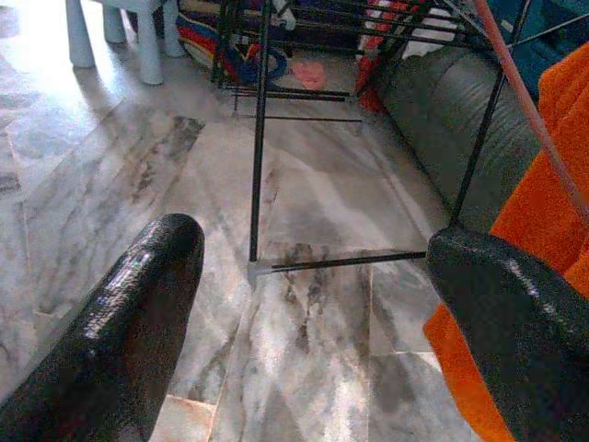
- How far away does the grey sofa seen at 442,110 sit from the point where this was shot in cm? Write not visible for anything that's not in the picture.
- Depth: 109.4 cm.
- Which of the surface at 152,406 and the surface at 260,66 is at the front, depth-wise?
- The surface at 152,406 is nearer.
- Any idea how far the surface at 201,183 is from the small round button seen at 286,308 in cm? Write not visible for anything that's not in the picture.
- not visible
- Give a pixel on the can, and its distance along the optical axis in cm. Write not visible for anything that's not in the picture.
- not visible
